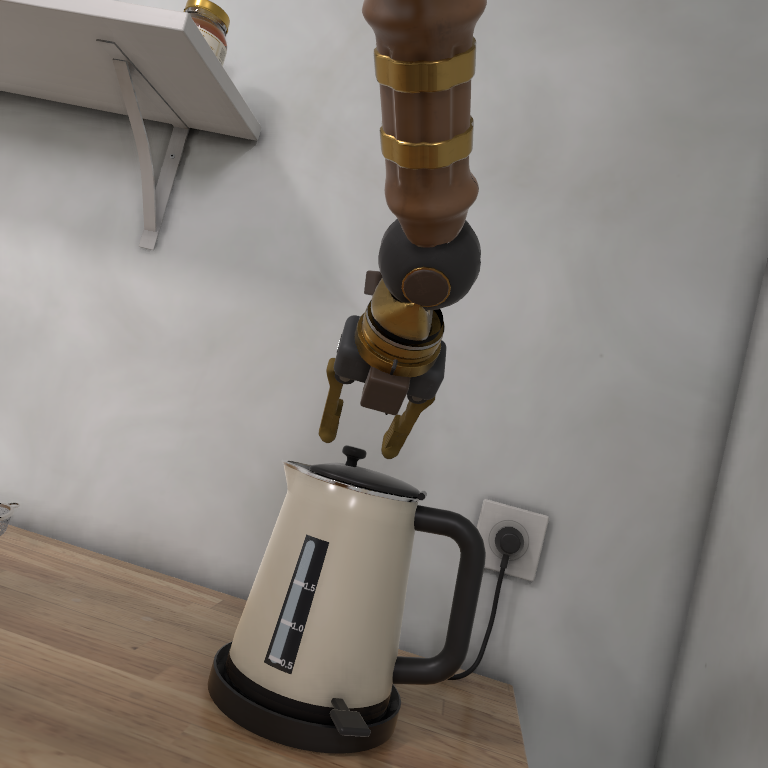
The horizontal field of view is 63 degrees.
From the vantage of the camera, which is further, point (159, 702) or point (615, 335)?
point (615, 335)

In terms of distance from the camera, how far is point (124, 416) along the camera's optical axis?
2.880 feet

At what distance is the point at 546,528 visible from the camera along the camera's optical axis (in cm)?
77.9

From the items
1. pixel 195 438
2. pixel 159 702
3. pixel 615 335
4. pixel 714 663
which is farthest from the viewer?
pixel 195 438

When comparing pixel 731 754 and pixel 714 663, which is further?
pixel 714 663

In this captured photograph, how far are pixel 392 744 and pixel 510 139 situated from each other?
73.5 cm

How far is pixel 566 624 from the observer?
772 millimetres

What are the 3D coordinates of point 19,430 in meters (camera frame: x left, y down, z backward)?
(0.527, 0.067, -0.897)

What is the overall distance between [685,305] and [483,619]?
1.560 ft

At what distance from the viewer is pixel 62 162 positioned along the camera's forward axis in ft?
3.06

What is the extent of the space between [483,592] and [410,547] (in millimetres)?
261

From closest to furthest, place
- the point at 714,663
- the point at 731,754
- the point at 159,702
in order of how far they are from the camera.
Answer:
the point at 159,702
the point at 731,754
the point at 714,663

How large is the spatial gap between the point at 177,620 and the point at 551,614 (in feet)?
1.47

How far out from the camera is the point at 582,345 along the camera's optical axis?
31.66 inches

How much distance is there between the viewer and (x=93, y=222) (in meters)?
0.92

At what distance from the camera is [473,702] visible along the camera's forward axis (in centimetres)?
68.5

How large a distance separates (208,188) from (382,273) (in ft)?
1.86

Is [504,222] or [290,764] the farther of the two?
[504,222]

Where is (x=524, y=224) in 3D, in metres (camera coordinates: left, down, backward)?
(-0.188, -0.214, -0.830)

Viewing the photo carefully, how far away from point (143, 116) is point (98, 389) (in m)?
0.40

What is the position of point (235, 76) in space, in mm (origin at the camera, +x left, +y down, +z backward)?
(218, -451, -909)

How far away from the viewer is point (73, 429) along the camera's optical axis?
886 mm

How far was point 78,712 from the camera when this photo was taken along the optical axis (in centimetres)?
47.2
